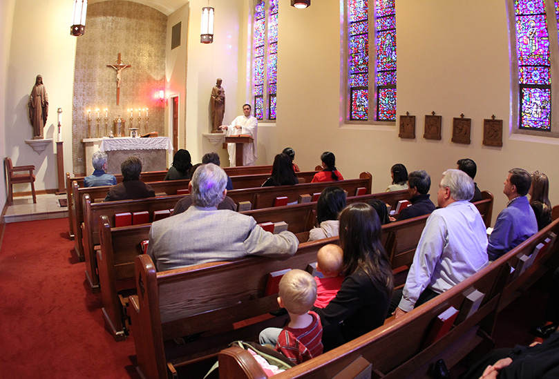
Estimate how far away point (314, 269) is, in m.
2.504
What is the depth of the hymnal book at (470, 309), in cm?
208.0
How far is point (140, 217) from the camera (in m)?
3.812
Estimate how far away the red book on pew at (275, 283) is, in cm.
234.6
